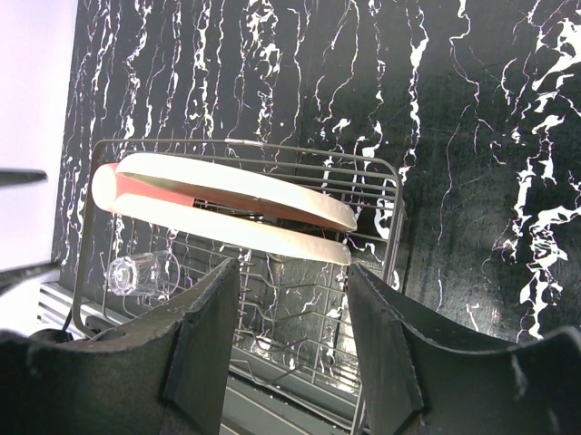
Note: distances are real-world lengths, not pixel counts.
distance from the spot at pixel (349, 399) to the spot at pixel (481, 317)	162 millimeters
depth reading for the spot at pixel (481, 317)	312 millimeters
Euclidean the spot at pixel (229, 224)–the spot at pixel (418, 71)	258 millimeters
